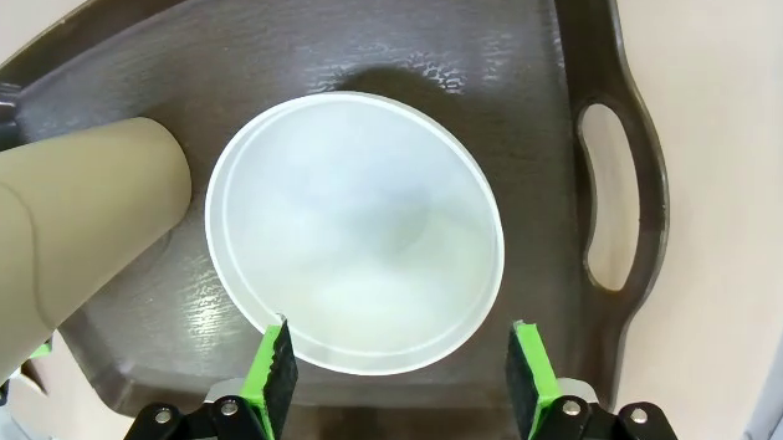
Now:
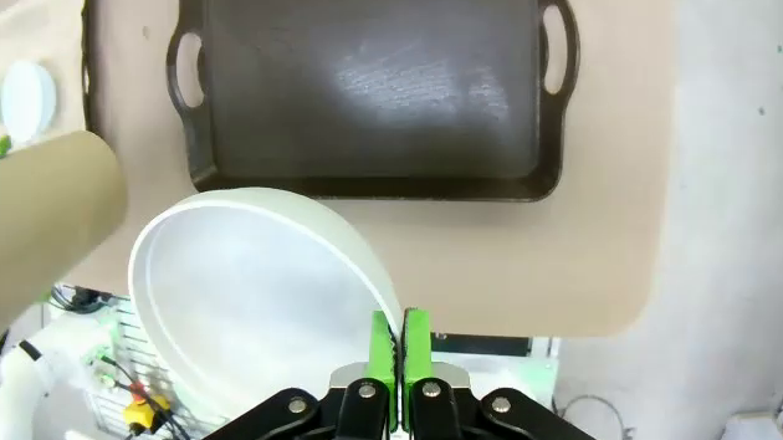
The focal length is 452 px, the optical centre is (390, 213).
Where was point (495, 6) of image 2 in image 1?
[472, 115]
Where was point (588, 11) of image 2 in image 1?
[676, 94]
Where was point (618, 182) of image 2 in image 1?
[703, 376]
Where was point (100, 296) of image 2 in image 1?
hidden
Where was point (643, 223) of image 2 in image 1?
[731, 412]
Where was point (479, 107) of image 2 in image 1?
hidden
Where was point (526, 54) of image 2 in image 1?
[549, 209]
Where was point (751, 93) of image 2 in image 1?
out of view
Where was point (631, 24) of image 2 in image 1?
[757, 109]
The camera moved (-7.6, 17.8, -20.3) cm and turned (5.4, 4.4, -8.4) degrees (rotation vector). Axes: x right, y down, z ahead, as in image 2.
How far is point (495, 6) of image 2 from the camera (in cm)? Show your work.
In image 1: (472, 115)
Lens distortion: too large to triangulate
Depth by eye ≈ 39.4 cm
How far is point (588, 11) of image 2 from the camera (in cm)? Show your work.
In image 1: (676, 94)
Lens distortion: too large to triangulate
Depth by eye ≈ 38.1 cm
